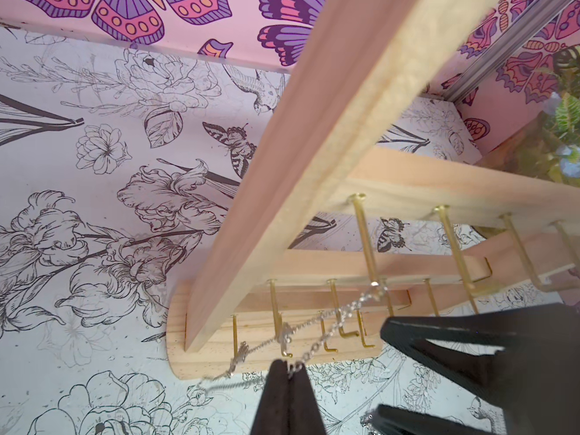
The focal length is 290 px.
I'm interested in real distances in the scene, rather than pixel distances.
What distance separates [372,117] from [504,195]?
0.10m

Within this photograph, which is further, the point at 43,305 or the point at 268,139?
the point at 43,305

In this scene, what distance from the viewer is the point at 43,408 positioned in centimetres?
23.6

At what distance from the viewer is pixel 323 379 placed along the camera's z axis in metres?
0.33

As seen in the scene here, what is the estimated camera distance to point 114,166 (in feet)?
1.10

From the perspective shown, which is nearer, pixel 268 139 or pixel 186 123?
pixel 268 139

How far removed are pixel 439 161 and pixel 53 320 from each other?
0.32 m

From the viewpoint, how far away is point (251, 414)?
0.951 ft

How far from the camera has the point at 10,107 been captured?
0.32 metres

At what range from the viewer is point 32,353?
0.25 metres

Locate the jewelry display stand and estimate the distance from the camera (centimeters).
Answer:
(306, 145), 8.1 centimeters

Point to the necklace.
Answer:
(358, 302)

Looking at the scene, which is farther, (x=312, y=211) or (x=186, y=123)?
(x=186, y=123)

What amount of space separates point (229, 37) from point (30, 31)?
257mm

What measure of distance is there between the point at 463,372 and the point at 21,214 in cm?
37.7

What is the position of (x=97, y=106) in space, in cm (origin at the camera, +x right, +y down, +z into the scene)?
(-23.5, -12.8, 35.7)

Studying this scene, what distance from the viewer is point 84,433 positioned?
0.24 m

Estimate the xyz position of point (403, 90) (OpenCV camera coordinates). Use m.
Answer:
(0.023, -0.024, 0.060)

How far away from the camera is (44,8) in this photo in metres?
0.36
